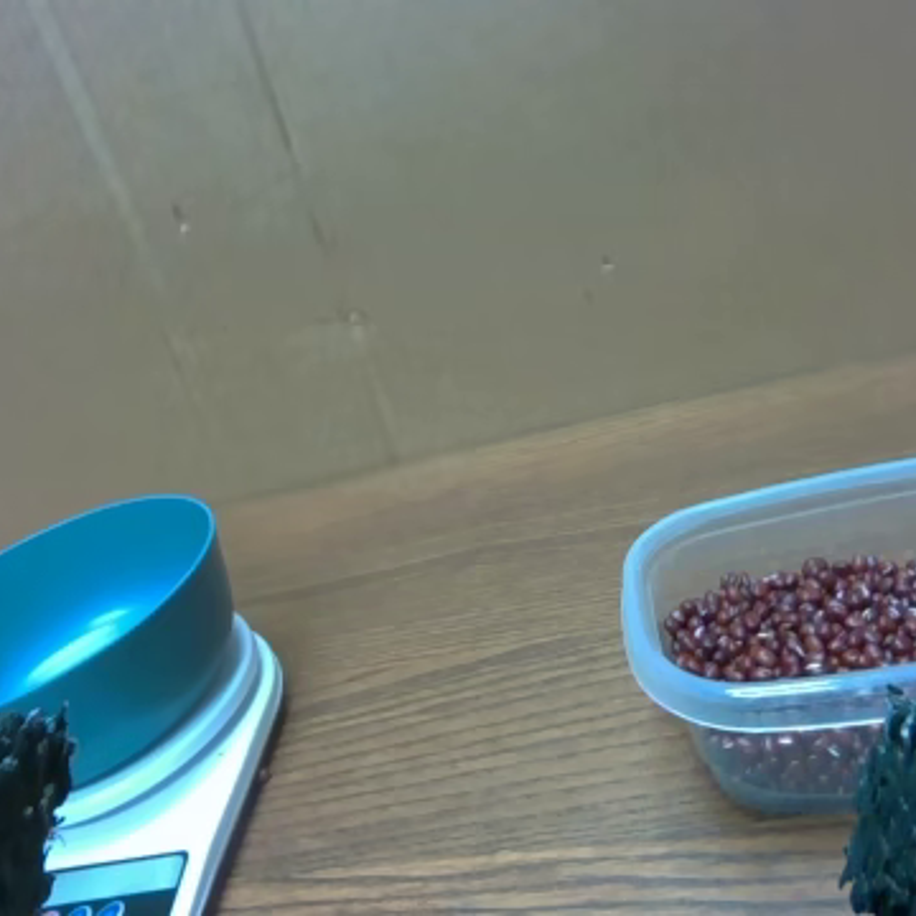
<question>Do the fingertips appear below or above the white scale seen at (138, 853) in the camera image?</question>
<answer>above</answer>
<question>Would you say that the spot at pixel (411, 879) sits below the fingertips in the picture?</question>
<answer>yes</answer>
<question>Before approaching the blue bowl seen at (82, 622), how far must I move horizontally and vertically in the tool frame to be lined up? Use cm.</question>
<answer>21.4 to the left and 20.0 down</answer>
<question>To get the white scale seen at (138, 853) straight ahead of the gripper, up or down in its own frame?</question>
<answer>down</answer>
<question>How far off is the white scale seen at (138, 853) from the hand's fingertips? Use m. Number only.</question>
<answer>0.296</answer>
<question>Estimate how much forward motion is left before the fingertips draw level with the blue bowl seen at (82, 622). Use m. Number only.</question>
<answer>0.299</answer>
